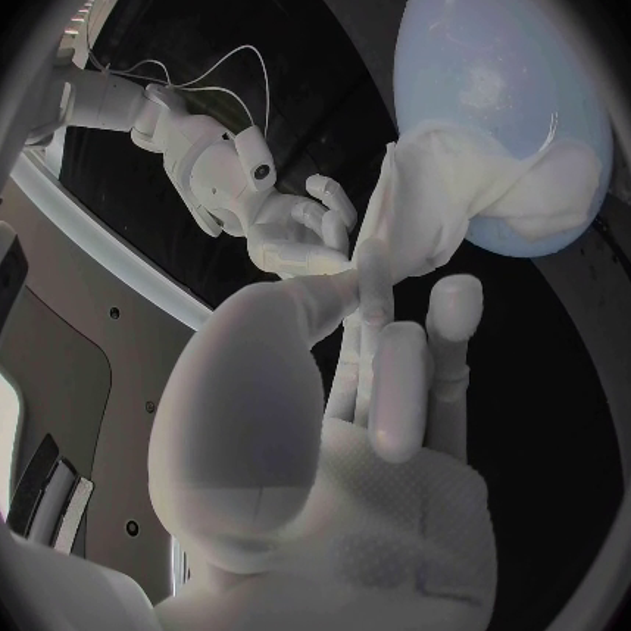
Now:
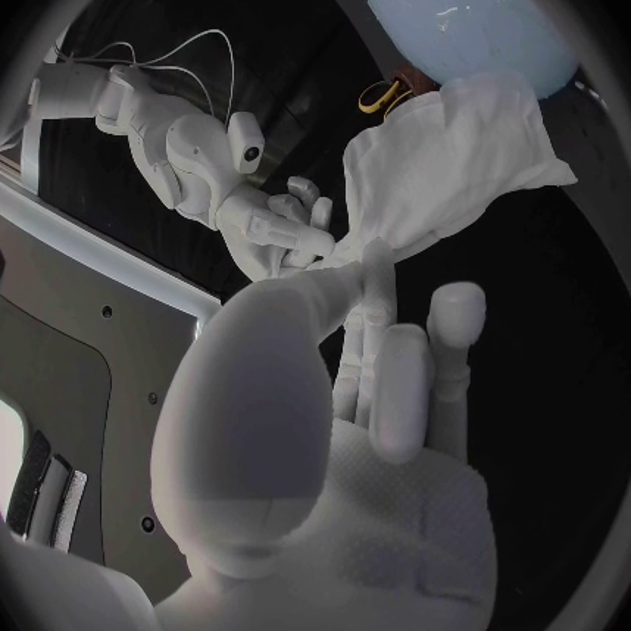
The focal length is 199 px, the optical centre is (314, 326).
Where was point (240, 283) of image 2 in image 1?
hidden
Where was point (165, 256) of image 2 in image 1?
[176, 268]
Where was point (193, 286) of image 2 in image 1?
[200, 301]
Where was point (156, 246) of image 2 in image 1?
[169, 257]
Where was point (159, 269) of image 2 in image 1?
[169, 280]
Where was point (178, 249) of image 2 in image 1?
[190, 264]
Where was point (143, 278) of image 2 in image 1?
[152, 286]
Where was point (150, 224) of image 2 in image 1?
[166, 234]
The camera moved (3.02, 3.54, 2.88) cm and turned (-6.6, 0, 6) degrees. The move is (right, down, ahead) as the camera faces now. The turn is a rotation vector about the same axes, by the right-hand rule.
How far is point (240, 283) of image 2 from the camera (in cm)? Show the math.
Same point in image 1: hidden, so can't triangulate
Estimated depth: about 159.9 cm
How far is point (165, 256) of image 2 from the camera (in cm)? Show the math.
Same point in image 1: (176, 268)
Lens distortion: too large to triangulate
Estimated depth: about 132.5 cm
